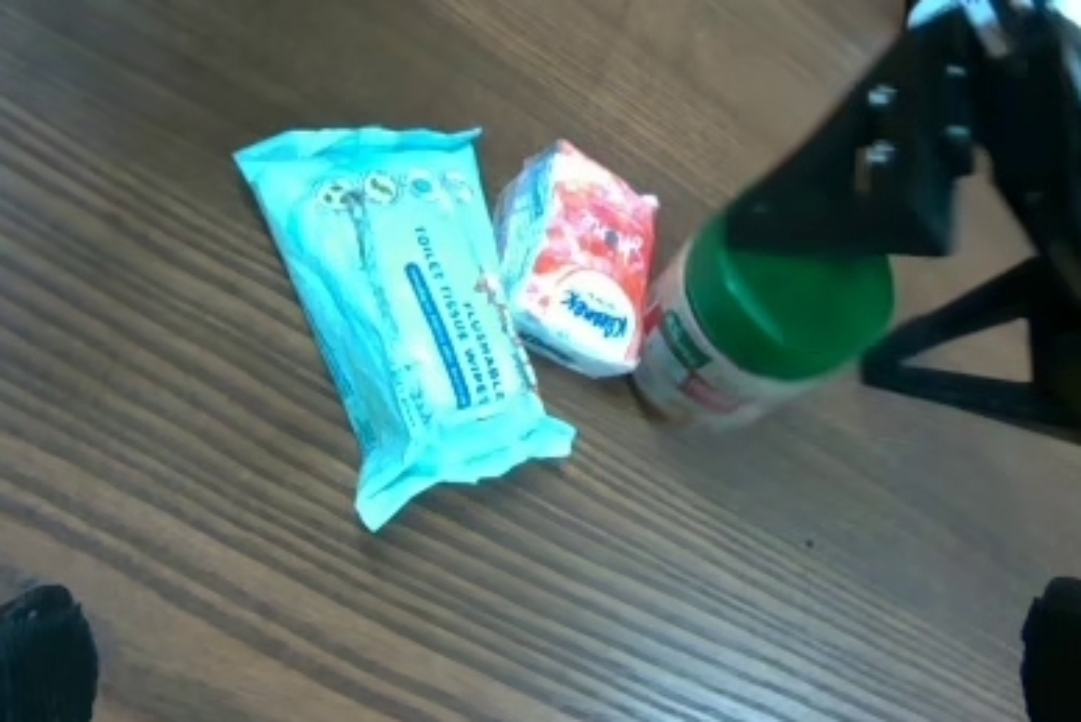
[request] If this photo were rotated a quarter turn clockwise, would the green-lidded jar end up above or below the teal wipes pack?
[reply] Below.
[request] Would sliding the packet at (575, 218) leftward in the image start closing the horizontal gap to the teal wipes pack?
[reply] Yes.
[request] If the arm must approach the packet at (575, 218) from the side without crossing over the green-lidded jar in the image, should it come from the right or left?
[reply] Left.
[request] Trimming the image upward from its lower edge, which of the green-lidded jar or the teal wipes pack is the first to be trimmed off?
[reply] The green-lidded jar.
